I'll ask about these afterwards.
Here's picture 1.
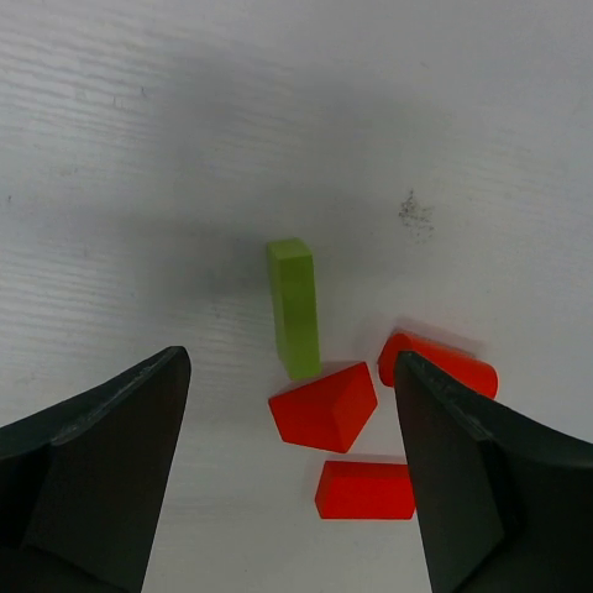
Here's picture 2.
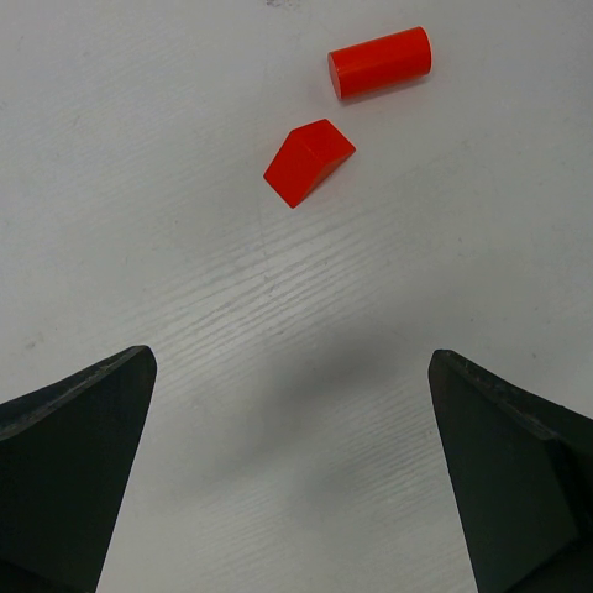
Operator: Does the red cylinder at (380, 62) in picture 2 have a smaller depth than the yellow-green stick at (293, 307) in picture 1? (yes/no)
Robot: No.
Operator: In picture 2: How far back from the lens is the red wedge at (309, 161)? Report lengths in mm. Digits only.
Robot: 243
